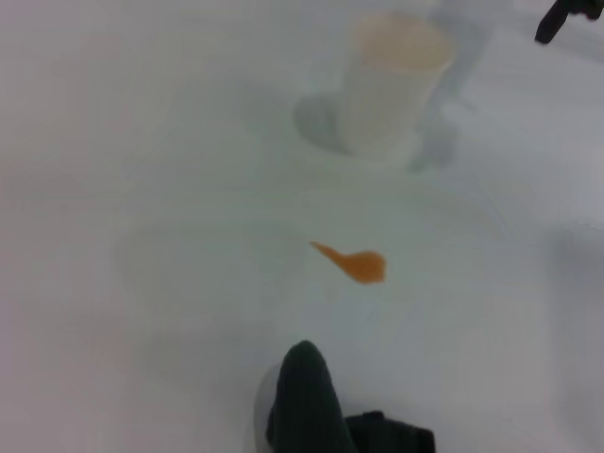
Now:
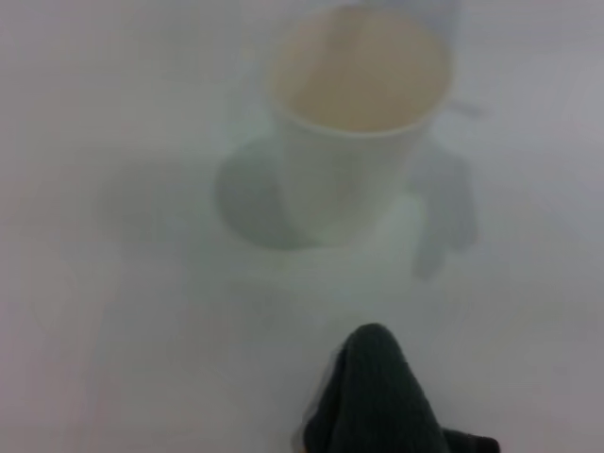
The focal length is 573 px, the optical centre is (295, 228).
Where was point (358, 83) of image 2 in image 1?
[399, 58]
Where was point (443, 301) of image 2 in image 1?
[416, 200]
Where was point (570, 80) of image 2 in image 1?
[540, 116]
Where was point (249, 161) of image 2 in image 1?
[317, 101]
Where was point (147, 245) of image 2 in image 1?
[244, 124]
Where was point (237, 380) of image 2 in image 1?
[282, 200]
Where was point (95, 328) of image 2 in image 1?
[205, 153]
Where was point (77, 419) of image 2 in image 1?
[187, 190]
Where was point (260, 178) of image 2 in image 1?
[321, 111]
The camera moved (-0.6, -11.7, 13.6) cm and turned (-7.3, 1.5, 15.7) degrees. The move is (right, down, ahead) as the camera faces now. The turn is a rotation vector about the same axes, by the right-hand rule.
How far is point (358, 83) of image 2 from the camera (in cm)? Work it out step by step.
Same point in image 1: (399, 58)
Lens distortion: small
Without the rotation = (399, 58) rotated by (7.3, -1.5, -15.7) degrees = (326, -45)
Disparity in y = -45 - 83 = -128 px
Pixels from centre = -45 - 228 = -273 px
Depth = (focal length * move down - pixels from centre * move ahead) / disparity = (573 * (-11.7) - (-273) * 13.6) / (-128) = (-6704.1 - (-3712.8)) / (-128) = -2991.3 / (-128) = 23.4 cm
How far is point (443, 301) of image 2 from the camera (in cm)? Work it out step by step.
Same point in image 1: (416, 200)
Lens distortion: small
Without the rotation = (416, 200) rotated by (7.3, -1.5, -15.7) degrees = (380, 97)
Disparity in y = 97 - 301 = -204 px
Pixels from centre = 97 - 228 = -131 px
Depth = (focal length * move down - pixels from centre * move ahead) / disparity = (573 * (-11.7) - (-131) * 13.6) / (-204) = (-6704.1 - (-1781.6)) / (-204) = -4922.5 / (-204) = 24.1 cm
